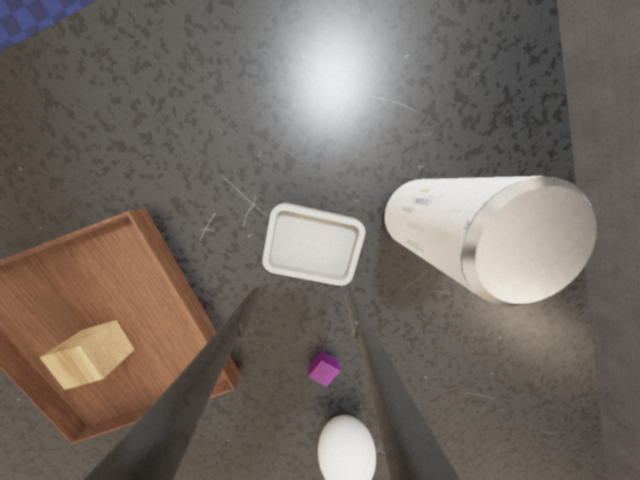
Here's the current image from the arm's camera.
the can @ [497, 233] z distance from camera	101mm
the block @ [323, 368] z distance from camera	247mm
the spot at pixel [29, 114] z distance from camera	185mm
the spot at pixel [49, 364] z distance from camera	199mm
the spot at pixel [90, 313] z distance from camera	230mm
the tray @ [312, 244] z distance from camera	222mm
the can @ [497, 233] ↔ the spot at pixel [29, 114] distance	354mm
lens-to-ball @ [346, 450] distance	233mm
